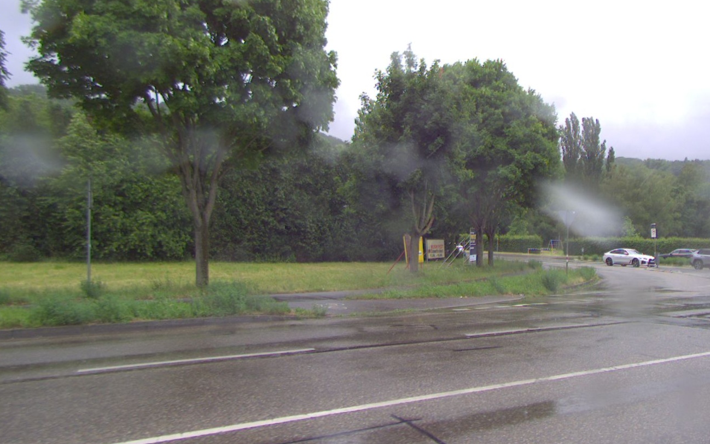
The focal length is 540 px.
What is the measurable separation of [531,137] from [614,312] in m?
18.0

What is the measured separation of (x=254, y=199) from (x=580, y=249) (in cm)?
4788

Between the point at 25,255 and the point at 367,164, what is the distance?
29369mm

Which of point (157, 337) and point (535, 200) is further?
point (535, 200)

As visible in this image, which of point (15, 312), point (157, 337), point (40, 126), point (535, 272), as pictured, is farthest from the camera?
point (40, 126)

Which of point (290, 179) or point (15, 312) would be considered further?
point (290, 179)

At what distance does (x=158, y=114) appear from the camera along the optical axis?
1851cm

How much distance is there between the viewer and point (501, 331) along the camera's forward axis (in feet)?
30.2

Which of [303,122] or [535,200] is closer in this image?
[303,122]

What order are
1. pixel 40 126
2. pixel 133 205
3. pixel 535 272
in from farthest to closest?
1. pixel 40 126
2. pixel 133 205
3. pixel 535 272

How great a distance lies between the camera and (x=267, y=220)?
45.5 meters

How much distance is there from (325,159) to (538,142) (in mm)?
25732

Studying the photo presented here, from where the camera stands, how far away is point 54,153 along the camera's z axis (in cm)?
4378

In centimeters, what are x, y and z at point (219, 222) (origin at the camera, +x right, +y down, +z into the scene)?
(-1060, 8, 4424)

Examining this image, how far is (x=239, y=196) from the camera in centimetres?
4608

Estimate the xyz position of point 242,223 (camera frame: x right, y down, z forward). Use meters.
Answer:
(-9.02, 0.15, 44.90)

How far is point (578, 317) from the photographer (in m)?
10.7

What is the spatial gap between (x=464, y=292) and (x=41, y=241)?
3462cm

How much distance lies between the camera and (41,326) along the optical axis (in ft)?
31.7

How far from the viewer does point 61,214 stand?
1600 inches

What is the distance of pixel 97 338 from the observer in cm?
1014

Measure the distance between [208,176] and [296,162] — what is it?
3358 centimetres

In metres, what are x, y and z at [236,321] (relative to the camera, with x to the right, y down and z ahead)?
(-2.40, 1.94, 11.22)
